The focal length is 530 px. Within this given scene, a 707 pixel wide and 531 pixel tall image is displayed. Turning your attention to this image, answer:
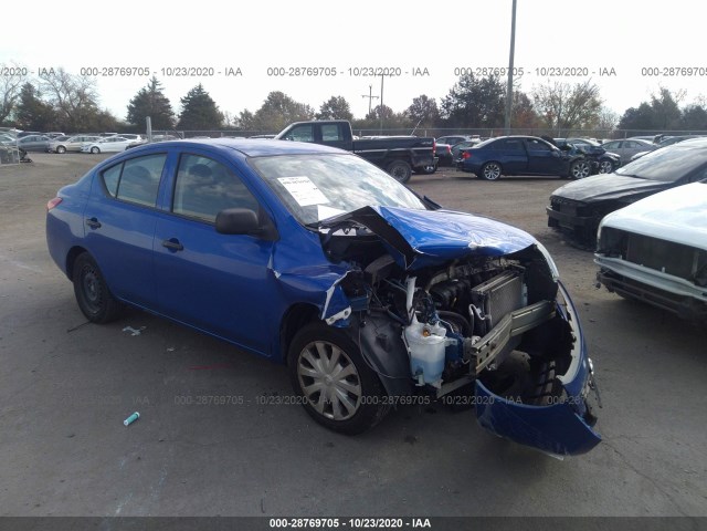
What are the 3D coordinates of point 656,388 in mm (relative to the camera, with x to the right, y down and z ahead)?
(2224, 903, 3883)

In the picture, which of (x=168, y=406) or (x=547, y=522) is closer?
(x=547, y=522)

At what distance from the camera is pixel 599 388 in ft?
12.7

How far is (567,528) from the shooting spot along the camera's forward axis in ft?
8.37

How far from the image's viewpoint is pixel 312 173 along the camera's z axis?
3943mm

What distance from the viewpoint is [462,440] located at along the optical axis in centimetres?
326

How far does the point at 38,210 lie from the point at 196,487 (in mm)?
11709

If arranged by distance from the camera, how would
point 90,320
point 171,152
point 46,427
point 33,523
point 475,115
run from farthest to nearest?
1. point 475,115
2. point 90,320
3. point 171,152
4. point 46,427
5. point 33,523

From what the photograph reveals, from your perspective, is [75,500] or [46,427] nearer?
[75,500]

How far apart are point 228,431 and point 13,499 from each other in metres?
1.15

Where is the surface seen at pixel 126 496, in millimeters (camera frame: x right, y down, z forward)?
(-1189, 1207, 2773)

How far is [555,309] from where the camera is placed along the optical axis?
369 centimetres

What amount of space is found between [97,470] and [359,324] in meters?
1.69

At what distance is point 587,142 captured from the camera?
26719 mm

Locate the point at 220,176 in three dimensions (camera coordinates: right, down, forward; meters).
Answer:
(-0.95, -0.64, 3.79)

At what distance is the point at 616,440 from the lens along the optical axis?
3258mm

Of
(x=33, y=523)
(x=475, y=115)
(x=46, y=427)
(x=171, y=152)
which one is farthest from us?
(x=475, y=115)

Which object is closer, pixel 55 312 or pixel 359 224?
pixel 359 224

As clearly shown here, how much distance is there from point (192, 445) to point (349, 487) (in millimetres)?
1030

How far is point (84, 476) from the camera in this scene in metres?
2.93

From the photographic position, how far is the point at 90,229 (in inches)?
187

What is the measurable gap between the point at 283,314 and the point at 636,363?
2940 millimetres

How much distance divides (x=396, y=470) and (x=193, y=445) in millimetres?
1233
